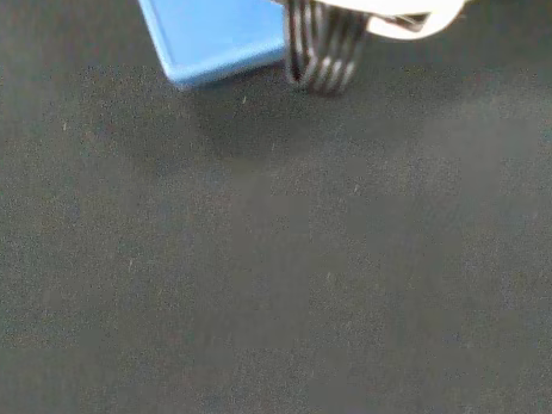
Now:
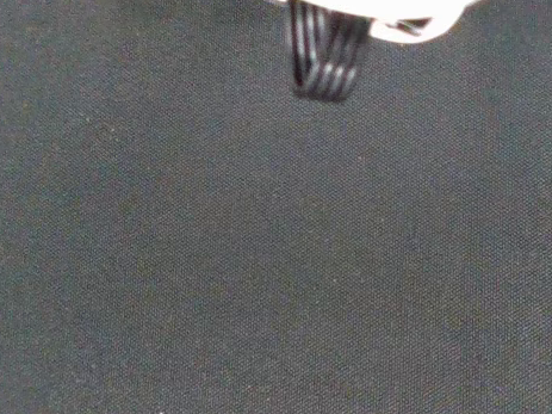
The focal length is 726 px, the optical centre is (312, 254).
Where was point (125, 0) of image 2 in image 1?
[139, 157]
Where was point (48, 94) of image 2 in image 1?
[78, 233]
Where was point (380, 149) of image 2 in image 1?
[345, 264]
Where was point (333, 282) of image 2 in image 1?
[312, 374]
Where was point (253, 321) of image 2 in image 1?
[248, 410]
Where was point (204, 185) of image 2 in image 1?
[205, 299]
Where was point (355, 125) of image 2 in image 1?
[324, 246]
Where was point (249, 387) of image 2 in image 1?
out of view
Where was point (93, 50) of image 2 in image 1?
[114, 197]
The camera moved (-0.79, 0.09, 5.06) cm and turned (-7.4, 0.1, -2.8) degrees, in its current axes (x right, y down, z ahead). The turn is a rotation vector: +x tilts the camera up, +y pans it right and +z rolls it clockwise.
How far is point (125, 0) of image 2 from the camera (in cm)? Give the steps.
In image 1: (139, 157)
Lens distortion: small
Corrected for the turn = (139, 157) rotated by (7.4, -0.1, 2.8) degrees = (140, 51)
Shift in y = 51 - 0 = 51 px
Pixels from centre = 51 - 254 = -203 px
Depth = (focal length * move down - pixels from centre * move ahead) / shift = (726 * 0.09 - (-203) * 5.06) / 51 = (65.34 - (-1027.18)) / 51 = 1092.52 / 51 = 21.4 cm
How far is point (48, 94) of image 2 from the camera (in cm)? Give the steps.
In image 1: (78, 233)
Lens distortion: small
Corrected for the turn = (78, 233) rotated by (7.4, -0.1, 2.8) degrees = (77, 127)
Shift in y = 127 - 94 = 33 px
Pixels from centre = 127 - 254 = -127 px
Depth = (focal length * move down - pixels from centre * move ahead) / shift = (726 * 0.09 - (-127) * 5.06) / 33 = (65.34 - (-642.62)) / 33 = 707.96 / 33 = 21.5 cm
